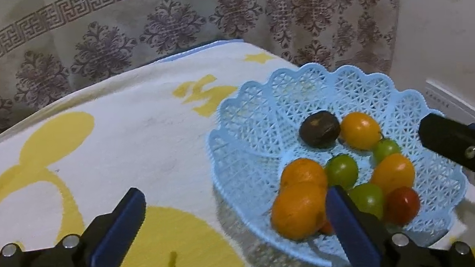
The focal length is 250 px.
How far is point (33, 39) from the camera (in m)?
0.34
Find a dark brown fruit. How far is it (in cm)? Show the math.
Pixel: (321, 129)
Endpoints: (307, 117), (333, 143)
Span in the image = √((333 - 307)² + (143 - 117)²) = 37 px
Real span ≈ 3.6 cm
Depth = focal length × real span / span in the image = 250 × 3.6 / 37 = 24.3 cm
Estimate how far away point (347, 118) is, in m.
0.23
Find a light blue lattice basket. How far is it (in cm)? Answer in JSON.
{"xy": [254, 141], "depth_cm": 22.9}
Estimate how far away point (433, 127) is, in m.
0.10
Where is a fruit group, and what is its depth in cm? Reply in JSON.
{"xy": [394, 172], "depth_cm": 16.1}
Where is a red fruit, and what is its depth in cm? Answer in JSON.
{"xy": [401, 203], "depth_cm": 13.7}
